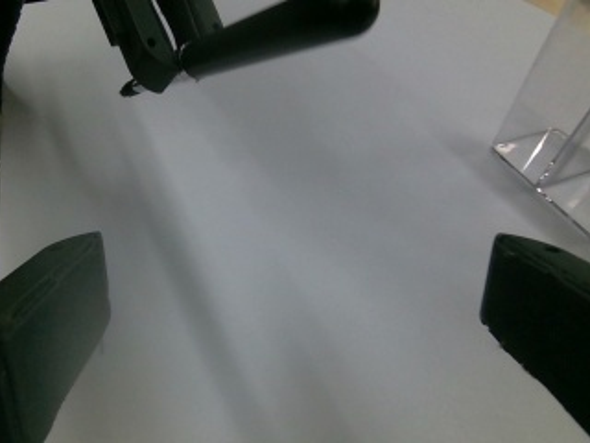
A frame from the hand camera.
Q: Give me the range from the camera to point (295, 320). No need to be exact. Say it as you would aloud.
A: Nineteen centimetres.
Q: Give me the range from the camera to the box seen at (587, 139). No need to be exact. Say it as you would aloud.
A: Twenty-two centimetres.
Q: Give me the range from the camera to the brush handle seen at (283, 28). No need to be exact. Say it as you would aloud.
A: Nine centimetres.
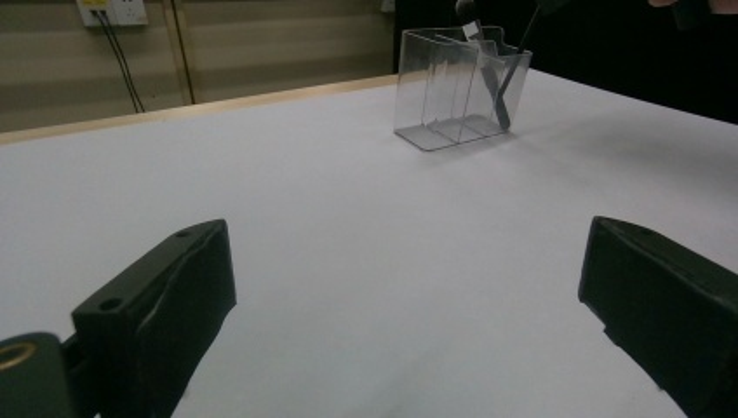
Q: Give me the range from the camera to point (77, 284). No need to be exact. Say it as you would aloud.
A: Twenty centimetres.
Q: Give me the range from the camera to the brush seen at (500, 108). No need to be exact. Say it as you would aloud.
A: Thirty-nine centimetres.
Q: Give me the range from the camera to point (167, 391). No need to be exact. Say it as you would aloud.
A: Seven centimetres.
